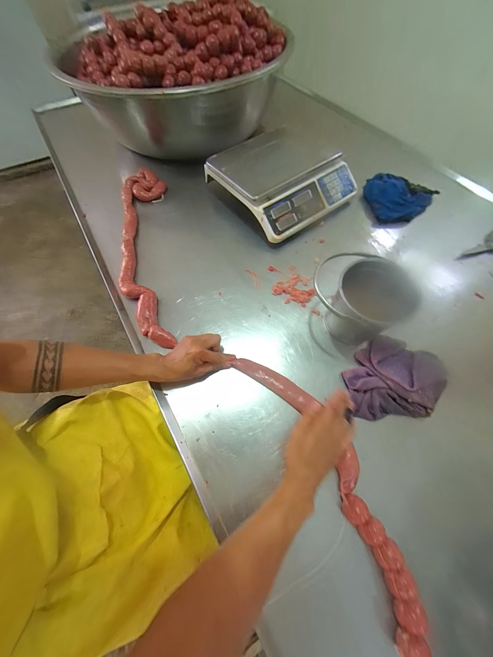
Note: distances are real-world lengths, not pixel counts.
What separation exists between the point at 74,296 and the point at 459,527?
80.44 inches

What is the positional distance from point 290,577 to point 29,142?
1932 millimetres

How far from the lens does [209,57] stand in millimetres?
585

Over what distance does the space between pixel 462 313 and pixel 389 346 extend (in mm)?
216

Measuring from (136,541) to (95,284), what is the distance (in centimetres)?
167.0

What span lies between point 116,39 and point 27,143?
0.842 m

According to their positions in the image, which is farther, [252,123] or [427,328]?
[252,123]

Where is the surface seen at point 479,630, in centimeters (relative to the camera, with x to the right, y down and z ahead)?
(36.0, 46.6, 34.5)

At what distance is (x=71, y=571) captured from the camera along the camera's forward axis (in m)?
0.291

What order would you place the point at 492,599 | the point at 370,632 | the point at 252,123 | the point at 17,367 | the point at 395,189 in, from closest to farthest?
1. the point at 17,367
2. the point at 492,599
3. the point at 370,632
4. the point at 395,189
5. the point at 252,123

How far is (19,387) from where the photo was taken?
1.046 feet

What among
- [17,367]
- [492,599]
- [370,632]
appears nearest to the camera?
[17,367]

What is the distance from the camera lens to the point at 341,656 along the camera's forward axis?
0.401m

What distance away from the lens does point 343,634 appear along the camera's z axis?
422 millimetres

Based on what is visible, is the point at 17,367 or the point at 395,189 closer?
the point at 17,367

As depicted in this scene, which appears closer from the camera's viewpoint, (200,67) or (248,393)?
(248,393)

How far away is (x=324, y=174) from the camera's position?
2.043 feet

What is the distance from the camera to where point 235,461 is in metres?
0.402

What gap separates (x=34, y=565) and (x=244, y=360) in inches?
14.62

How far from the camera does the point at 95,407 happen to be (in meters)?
0.405

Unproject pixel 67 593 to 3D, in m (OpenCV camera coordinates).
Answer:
(-0.226, 0.335, 0.282)

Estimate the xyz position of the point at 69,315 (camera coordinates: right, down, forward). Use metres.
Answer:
(-1.114, -0.081, 1.404)

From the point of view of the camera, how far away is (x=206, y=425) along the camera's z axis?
42.8cm
